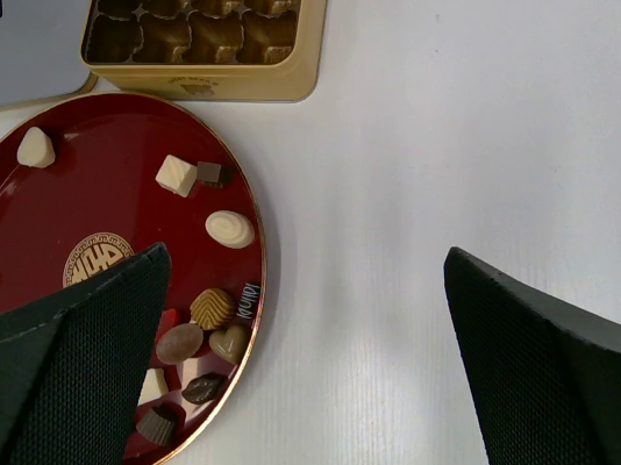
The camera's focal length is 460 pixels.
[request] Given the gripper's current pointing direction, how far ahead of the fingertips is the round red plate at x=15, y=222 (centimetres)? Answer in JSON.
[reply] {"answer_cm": 16.0}
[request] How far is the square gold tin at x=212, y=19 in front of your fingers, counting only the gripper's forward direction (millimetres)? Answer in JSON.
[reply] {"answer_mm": 250}
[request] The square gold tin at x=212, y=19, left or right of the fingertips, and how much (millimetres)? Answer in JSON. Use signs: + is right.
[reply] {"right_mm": -76}
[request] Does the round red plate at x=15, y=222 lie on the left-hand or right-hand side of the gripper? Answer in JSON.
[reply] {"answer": "left"}
